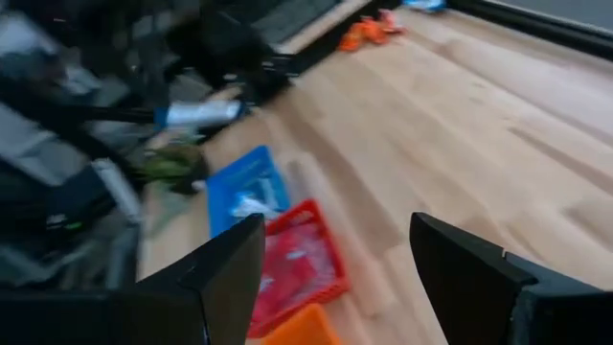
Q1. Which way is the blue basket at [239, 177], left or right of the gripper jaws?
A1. left

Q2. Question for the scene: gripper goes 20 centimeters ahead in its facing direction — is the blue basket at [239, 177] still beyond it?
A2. yes

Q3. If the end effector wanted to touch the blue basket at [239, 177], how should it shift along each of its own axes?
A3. 13.1 centimeters left, then 13.0 centimeters down, then 38.2 centimeters forward

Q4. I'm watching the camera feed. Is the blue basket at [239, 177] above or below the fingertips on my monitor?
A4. above

